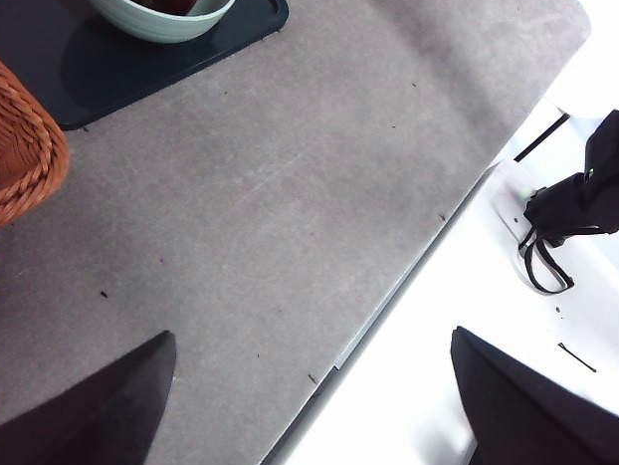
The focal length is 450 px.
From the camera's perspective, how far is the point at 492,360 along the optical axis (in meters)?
0.099

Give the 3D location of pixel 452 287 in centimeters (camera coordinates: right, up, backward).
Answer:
(13.8, -5.3, -43.6)

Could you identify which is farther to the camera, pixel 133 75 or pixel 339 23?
pixel 339 23

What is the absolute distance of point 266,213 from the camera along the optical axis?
1.220 feet

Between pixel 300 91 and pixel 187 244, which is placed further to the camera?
pixel 300 91

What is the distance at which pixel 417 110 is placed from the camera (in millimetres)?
501

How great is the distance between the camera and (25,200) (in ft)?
0.789

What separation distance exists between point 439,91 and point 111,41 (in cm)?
35.1

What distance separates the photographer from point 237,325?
33.1 cm

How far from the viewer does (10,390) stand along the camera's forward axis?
260mm

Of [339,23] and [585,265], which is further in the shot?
[585,265]

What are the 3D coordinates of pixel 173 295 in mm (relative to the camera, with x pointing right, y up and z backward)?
(-95, -44, -318)

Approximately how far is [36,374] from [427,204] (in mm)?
356

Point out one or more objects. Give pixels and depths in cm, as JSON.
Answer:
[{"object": "bowl", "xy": [159, 27], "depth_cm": 32.7}]

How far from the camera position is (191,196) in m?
0.348

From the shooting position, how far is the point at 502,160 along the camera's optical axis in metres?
0.539

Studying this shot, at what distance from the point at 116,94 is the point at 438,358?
343mm

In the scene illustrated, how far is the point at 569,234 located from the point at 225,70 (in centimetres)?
38.9
